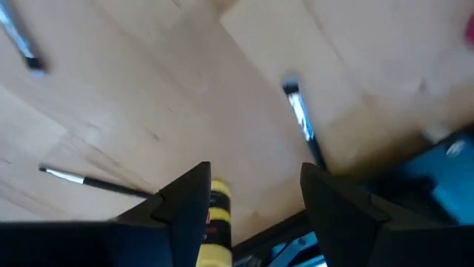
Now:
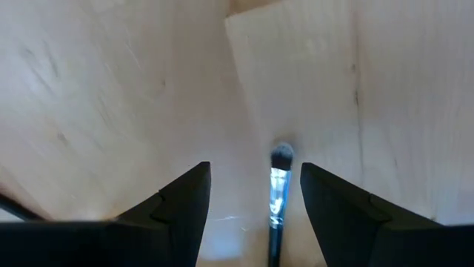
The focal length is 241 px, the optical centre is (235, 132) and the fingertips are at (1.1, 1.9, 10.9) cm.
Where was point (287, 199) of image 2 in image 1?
[307, 112]
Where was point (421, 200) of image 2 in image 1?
[406, 76]
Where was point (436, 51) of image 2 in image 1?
out of view
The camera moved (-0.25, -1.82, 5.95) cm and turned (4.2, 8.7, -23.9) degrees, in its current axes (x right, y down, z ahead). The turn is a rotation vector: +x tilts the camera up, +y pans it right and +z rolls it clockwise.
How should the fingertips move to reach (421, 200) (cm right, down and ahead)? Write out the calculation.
Match in image 1: (406, 76)
Lens distortion: small
Without the rotation = (406, 76) rotated by (-4.2, -8.7, 23.9) degrees = (360, 158)
Parallax in x = 360 - 421 = -61 px
Pixels from centre = 360 - 235 = 125 px
Depth = (focal length * move right - pixels from centre * move ahead) / parallax = (241 * (-0.25) - 125 * 5.95) / (-61) = (-60.25 - 743.75) / (-61) = -804 / (-61) = 13.2 cm
Right of the camera = (x - centre x) * depth / focal length = (421 - 235) * 13.2 / 241 = 10.2 cm
Down from the camera = (y - centre y) * depth / focal length = (200 - 132) * 13.2 / 241 = 3.7 cm
Offset = (right, down, depth) - fingertips = (10.2, 3.7, 13.2) - (1.1, 1.9, 10.9) = (9.1, 1.8, 2.3) cm
Between the fingers? no
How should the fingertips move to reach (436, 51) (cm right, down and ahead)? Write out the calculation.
Match in image 1: out of view, so can't triangulate
Depth by eye ≈ 9.1 cm
Right of the camera = (x - centre x) * depth / focal length = (436 - 235) * 9.1 / 241 = 7.6 cm
Down from the camera = (y - centre y) * depth / focal length = (51 - 132) * 9.1 / 241 = -3.1 cm
Offset = (right, down, depth) - fingertips = (7.6, -3.1, 9.1) - (1.1, 1.9, 10.9) = (6.5, -5.0, -1.8) cm
Between the fingers? no
